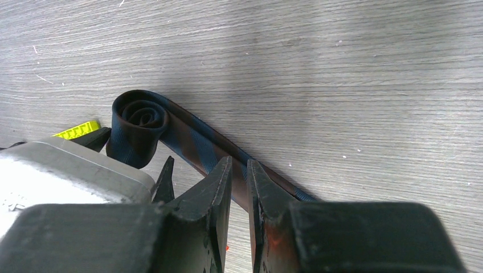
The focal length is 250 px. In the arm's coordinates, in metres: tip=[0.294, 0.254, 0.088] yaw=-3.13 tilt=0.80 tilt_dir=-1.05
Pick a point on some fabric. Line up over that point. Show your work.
Fabric: pixel (150, 119)
Going straight down, the gripper lands at: (277, 141)
Gap right in the image ≈ -0.116 m
Gap up in the image ≈ 0.016 m
Image right, in the arm's axes = (cos(yaw), sin(yaw)) = (cos(-3.13), sin(-3.13)) = (-1.000, -0.012)
Image up, in the arm's axes = (-sin(yaw), cos(yaw)) = (0.012, -1.000)
Move = gap right × image right + gap up × image up = -0.116 × (-1.000, -0.012) + 0.016 × (0.012, -1.000) = (0.116, -0.015) m
Goal = tip + move = (0.294, 0.254) + (0.116, -0.015) = (0.410, 0.239) m
Length of the move = √(0.116² + (-0.015)²) = 0.117 m
Lined up before the move (within 0.02 m)? 0.117 ≥ 0.02, so no
